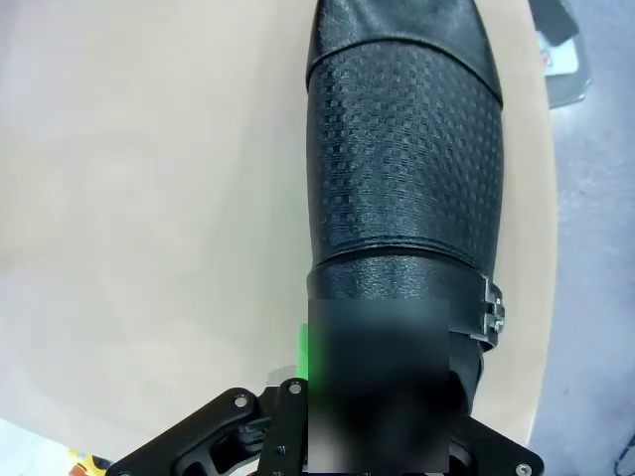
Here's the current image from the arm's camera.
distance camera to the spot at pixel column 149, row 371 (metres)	0.270
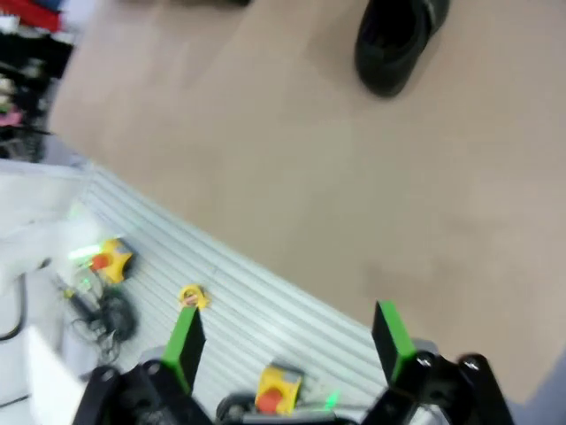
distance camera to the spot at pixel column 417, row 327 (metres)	0.388
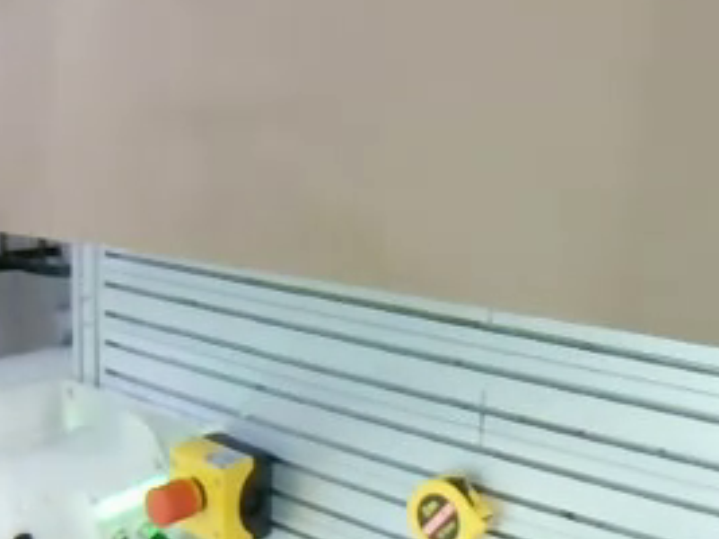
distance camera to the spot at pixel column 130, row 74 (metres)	0.698
